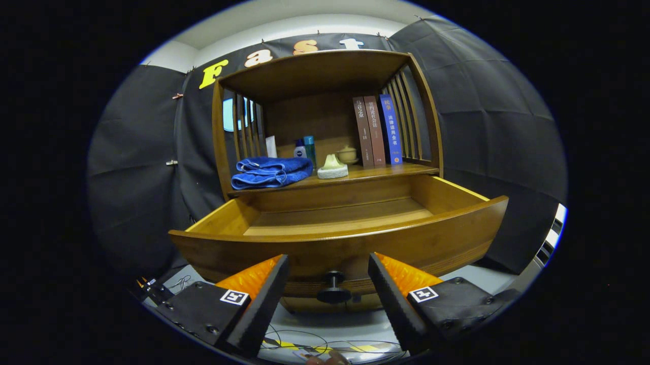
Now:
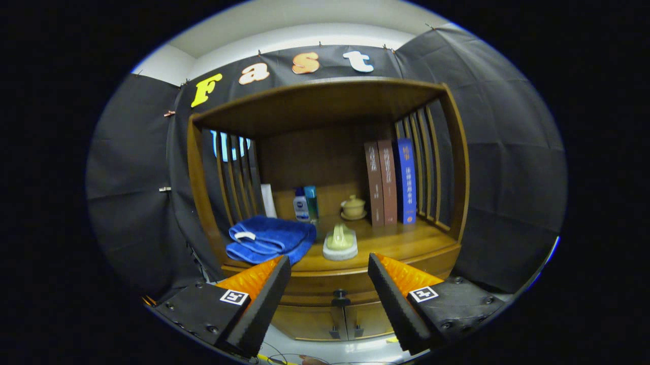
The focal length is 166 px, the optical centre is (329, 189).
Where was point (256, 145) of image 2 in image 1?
[263, 109]
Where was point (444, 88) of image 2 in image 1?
[409, 54]
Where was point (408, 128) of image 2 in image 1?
[390, 90]
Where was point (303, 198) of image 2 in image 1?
[303, 147]
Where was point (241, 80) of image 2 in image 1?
[247, 63]
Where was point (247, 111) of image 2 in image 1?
[261, 74]
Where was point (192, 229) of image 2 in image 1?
[196, 201]
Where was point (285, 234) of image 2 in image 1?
[285, 162]
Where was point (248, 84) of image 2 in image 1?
[252, 67]
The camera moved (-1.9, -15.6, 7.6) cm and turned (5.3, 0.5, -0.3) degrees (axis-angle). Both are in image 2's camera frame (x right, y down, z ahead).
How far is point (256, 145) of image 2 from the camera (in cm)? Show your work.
In image 1: (263, 109)
Lens distortion: too large to triangulate
Depth by eye ≈ 57.0 cm
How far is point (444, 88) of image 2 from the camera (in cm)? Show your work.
In image 1: (409, 54)
Lens distortion: too large to triangulate
Depth by eye ≈ 21.2 cm
